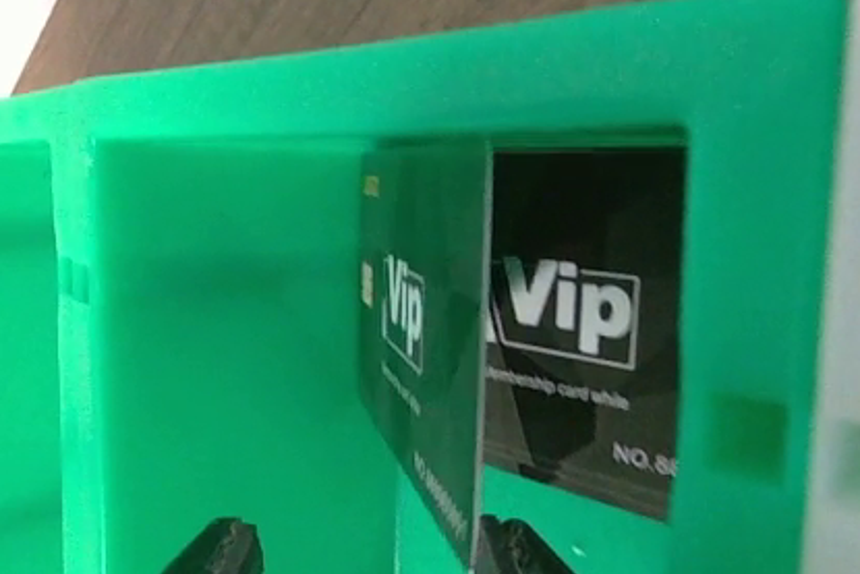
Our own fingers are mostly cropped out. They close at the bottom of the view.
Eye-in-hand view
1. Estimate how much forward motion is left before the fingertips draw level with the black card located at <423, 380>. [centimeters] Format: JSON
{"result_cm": 3.3}
